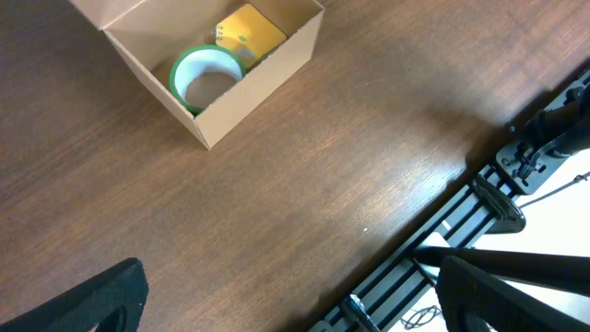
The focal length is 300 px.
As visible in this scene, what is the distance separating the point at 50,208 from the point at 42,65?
0.614ft

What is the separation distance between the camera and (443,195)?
1.325 feet

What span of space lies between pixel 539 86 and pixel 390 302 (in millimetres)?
410

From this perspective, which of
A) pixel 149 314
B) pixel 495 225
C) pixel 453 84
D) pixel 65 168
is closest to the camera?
pixel 149 314

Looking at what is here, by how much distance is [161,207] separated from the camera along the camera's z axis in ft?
1.175

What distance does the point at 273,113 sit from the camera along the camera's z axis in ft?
1.316

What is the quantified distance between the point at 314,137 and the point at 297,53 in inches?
4.29

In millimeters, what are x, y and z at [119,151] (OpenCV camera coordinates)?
(-217, -18, 367)

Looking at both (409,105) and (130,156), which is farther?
(409,105)

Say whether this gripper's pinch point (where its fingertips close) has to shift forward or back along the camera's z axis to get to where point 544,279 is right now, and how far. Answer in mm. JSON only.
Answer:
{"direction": "forward", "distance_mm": 100}

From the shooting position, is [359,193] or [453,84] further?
[453,84]

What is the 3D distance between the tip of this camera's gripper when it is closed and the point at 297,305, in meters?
0.288

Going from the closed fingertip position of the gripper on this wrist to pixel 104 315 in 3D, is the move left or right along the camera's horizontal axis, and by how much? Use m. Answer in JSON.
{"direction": "left", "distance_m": 0.047}

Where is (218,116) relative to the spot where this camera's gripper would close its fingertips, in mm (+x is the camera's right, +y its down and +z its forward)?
(-83, -88, 231)

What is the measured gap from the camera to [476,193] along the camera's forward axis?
0.388 m

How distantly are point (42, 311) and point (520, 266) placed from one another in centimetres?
26.6

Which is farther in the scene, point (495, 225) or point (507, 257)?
point (495, 225)

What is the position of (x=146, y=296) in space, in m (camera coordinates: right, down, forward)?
(-0.049, 0.042, 0.097)

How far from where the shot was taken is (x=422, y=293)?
0.355 m

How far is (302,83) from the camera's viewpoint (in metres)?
0.416

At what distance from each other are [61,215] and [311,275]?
0.300m

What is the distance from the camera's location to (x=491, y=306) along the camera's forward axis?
2.79 inches

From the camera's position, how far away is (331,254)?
369 mm

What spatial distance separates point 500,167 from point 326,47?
0.944ft

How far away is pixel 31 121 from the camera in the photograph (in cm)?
36.2

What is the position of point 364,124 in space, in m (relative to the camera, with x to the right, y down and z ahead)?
(0.095, -0.057, 0.413)

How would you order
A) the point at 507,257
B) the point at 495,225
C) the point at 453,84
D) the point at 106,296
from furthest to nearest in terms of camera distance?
the point at 453,84 → the point at 495,225 → the point at 507,257 → the point at 106,296
